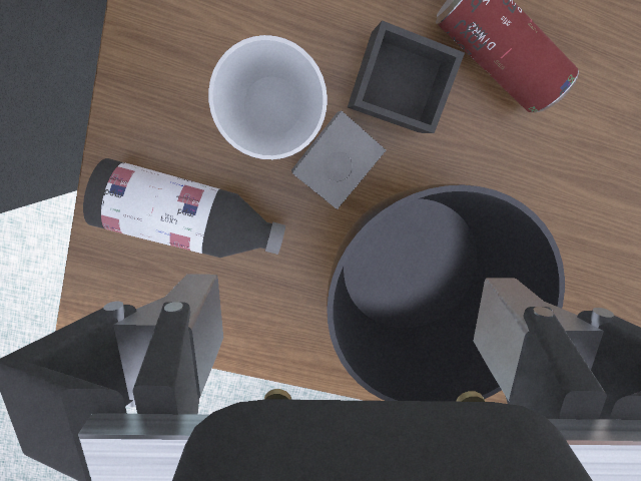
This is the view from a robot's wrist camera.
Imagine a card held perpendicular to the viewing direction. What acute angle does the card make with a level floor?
16°.
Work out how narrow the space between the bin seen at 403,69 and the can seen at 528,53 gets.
10 mm.
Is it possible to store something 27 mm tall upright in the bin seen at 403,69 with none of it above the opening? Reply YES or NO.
YES.
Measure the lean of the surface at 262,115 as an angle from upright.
90°.
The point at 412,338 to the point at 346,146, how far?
227 mm.
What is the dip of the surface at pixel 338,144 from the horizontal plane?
0°.
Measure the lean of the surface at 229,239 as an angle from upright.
59°.
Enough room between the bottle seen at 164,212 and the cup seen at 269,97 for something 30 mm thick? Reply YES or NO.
YES.
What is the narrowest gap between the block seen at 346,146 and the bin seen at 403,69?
9 mm.
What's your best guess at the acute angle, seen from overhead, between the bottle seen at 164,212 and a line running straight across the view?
17°.
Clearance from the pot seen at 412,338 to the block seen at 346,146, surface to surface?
21 mm.
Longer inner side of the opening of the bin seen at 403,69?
68 mm.
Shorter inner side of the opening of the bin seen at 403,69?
61 mm.
